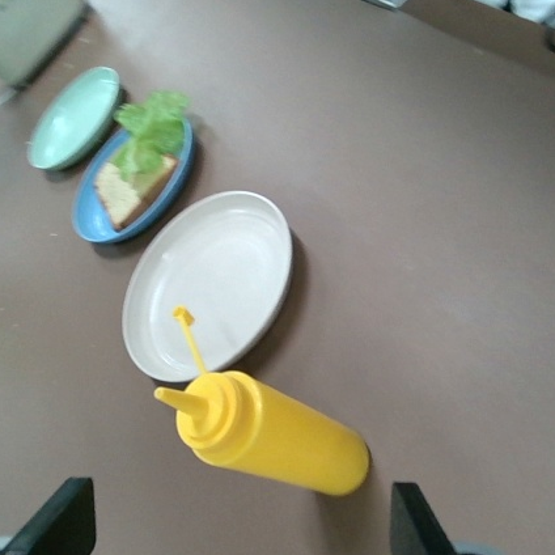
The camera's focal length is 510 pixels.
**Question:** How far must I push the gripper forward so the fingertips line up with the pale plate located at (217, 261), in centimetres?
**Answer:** Roughly 34.5 cm.

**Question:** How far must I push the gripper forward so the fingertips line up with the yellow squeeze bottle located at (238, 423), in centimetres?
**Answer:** Roughly 7.5 cm.

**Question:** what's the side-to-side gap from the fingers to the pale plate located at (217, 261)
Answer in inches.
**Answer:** Left by 1.9 in.

